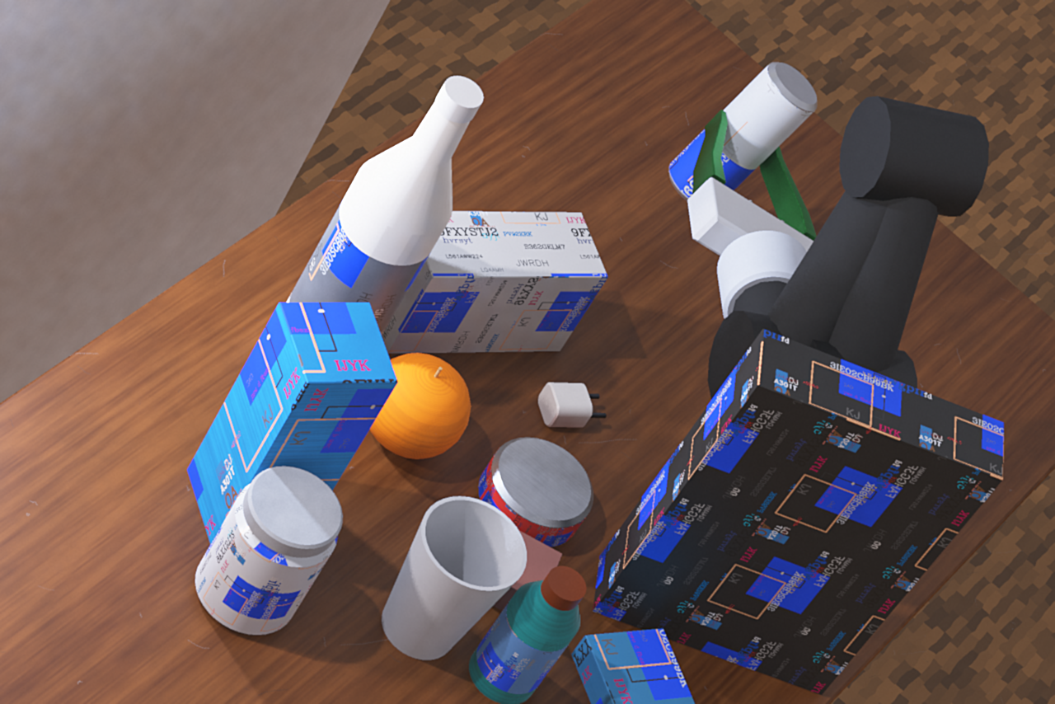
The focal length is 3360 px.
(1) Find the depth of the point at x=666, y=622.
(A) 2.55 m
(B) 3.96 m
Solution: A
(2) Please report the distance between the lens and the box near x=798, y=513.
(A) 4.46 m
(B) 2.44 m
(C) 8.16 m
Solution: B
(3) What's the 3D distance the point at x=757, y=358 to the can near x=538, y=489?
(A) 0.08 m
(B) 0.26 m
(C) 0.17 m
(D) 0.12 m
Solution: B
